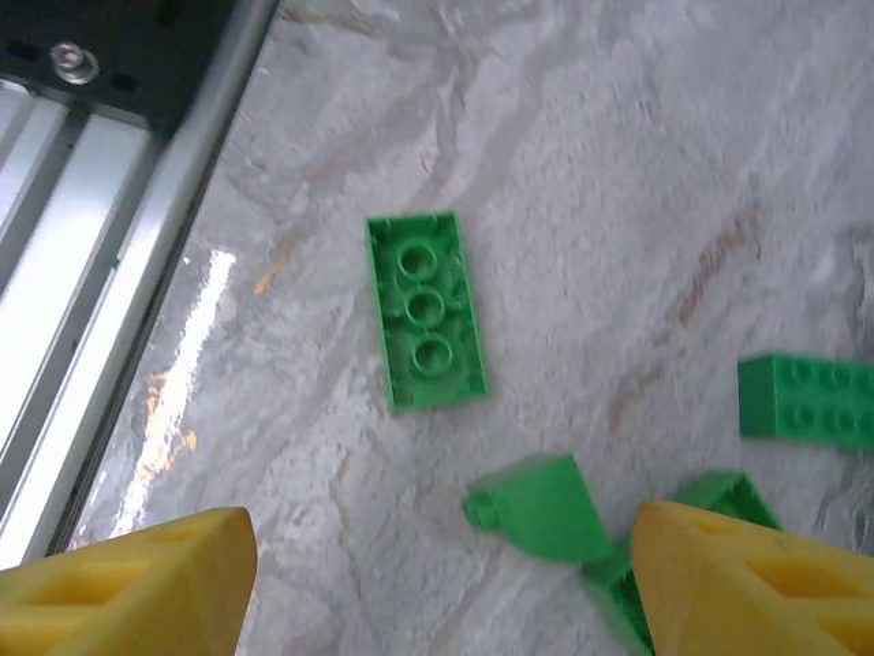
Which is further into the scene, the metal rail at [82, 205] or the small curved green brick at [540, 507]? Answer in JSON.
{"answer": "metal rail"}

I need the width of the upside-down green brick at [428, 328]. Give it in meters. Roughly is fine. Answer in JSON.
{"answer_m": 0.03}

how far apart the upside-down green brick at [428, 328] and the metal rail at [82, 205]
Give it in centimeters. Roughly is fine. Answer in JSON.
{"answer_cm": 13}

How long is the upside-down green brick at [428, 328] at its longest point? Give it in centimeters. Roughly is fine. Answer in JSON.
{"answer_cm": 6}

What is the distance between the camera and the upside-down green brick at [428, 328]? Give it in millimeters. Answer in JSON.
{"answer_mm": 178}

